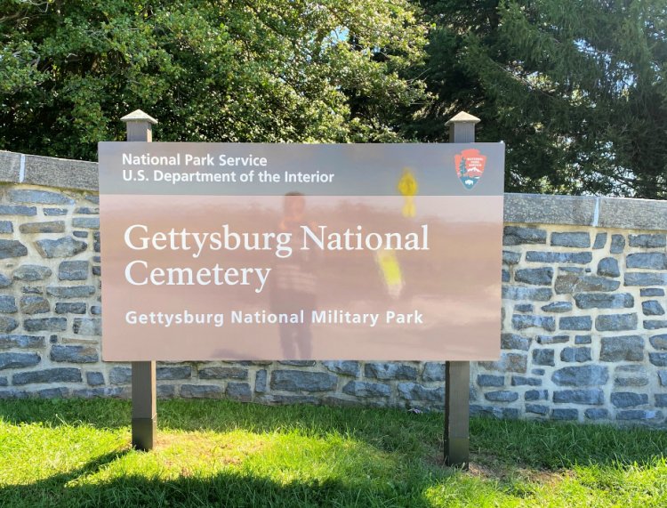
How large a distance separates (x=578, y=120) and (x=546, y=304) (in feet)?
21.0

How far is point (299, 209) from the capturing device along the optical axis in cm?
295

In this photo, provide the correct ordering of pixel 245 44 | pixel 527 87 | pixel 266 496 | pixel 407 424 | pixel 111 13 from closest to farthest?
pixel 266 496 < pixel 407 424 < pixel 111 13 < pixel 245 44 < pixel 527 87

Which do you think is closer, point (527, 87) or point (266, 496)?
point (266, 496)

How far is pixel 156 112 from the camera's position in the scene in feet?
25.7

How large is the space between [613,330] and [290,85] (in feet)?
20.2

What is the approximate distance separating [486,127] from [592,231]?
754 centimetres

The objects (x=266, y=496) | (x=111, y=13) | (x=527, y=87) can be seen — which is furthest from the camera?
(x=527, y=87)

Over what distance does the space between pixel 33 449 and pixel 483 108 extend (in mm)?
10438

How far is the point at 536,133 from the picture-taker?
31.0 ft

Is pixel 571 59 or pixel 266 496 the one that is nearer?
pixel 266 496

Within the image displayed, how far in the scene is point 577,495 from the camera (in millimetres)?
2805

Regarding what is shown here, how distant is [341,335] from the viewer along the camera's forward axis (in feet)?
9.85

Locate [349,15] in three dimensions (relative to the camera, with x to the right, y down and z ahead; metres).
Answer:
(0.26, -3.95, 8.41)

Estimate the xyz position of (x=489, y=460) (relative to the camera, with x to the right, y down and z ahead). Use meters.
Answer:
(1.00, 1.32, 3.24)

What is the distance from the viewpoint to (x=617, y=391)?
13.1 feet

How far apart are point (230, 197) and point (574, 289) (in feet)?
8.99

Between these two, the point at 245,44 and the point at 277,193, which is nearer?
the point at 277,193

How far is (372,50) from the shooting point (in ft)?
35.2

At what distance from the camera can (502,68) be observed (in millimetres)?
9641

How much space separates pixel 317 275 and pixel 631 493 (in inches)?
84.8

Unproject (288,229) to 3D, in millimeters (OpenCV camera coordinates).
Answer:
(-262, -145, 2967)

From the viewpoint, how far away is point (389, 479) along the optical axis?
9.35ft
